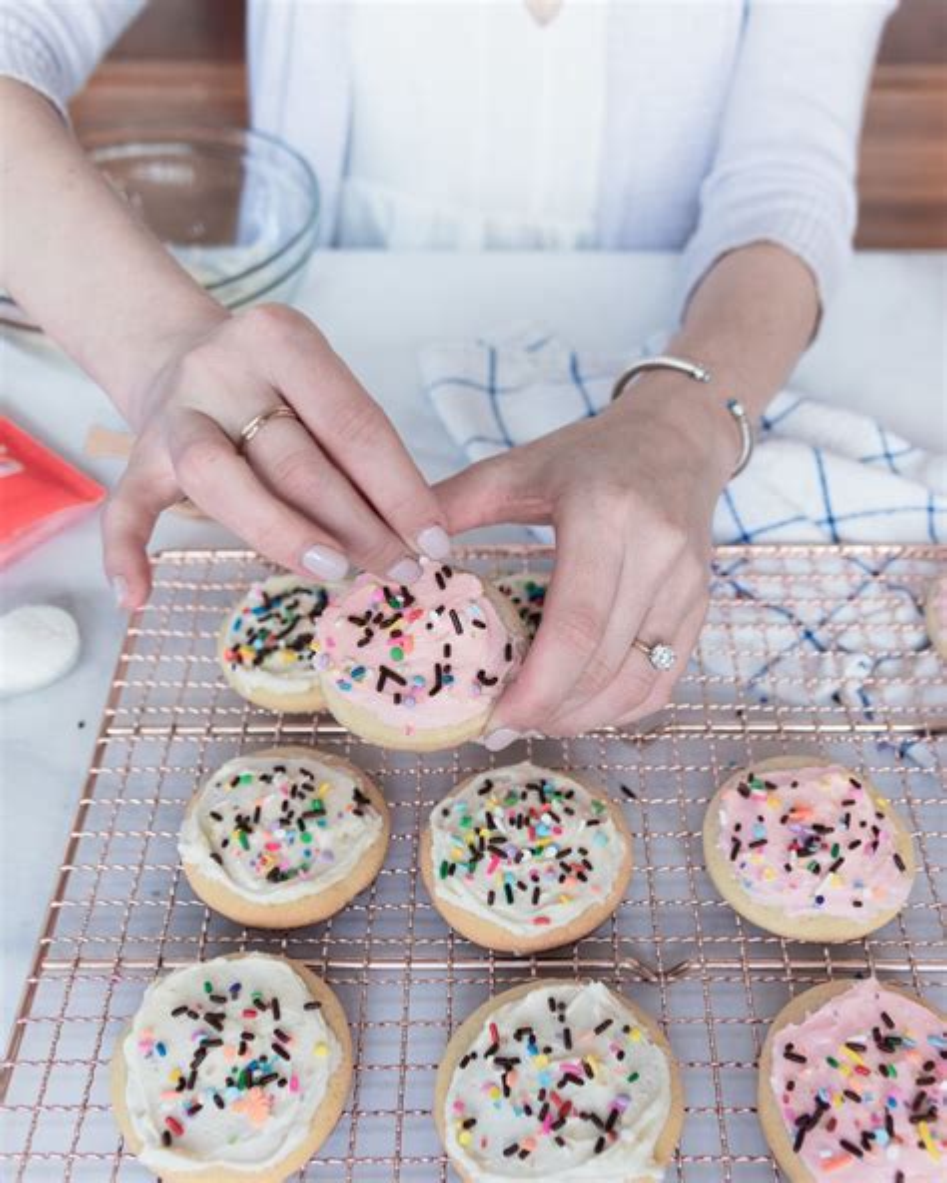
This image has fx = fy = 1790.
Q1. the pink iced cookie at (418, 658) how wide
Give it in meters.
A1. 0.070

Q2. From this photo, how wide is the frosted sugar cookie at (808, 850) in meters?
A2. 0.071

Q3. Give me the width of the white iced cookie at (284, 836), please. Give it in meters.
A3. 0.069

